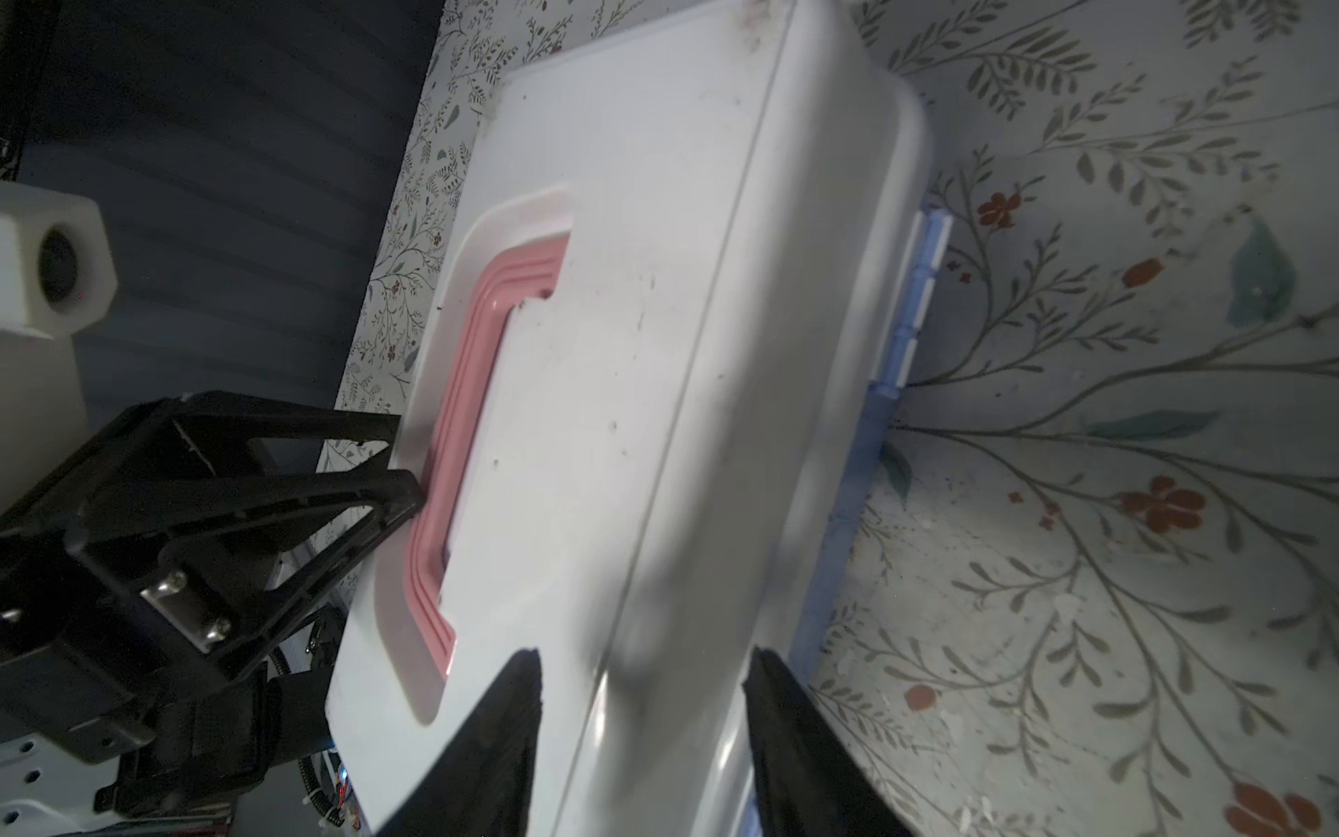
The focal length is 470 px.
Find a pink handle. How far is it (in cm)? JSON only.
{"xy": [518, 277], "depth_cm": 14.7}
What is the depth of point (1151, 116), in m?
0.15
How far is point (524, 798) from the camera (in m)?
0.08
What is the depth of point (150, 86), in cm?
45.4
